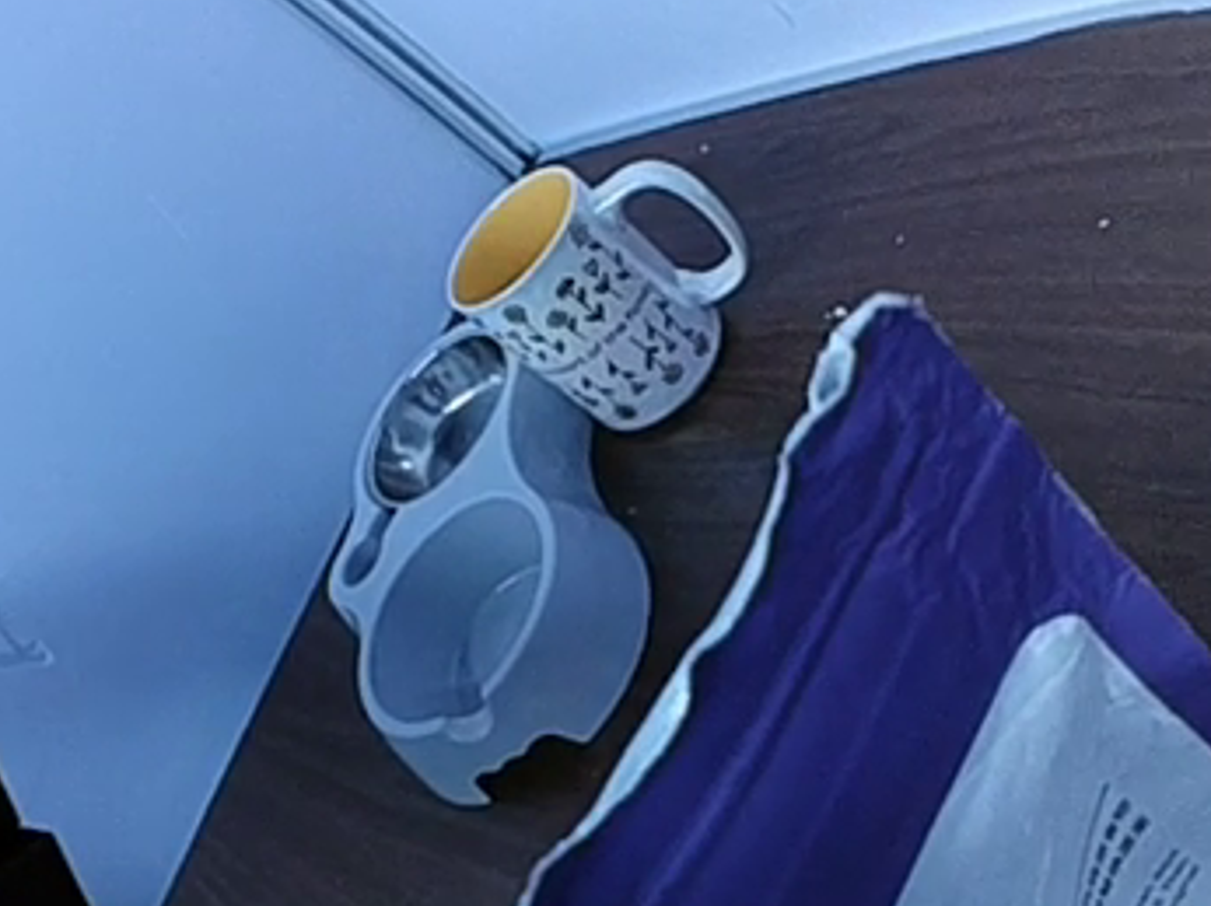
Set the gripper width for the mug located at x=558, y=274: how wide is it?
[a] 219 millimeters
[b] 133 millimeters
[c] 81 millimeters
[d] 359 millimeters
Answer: [b]
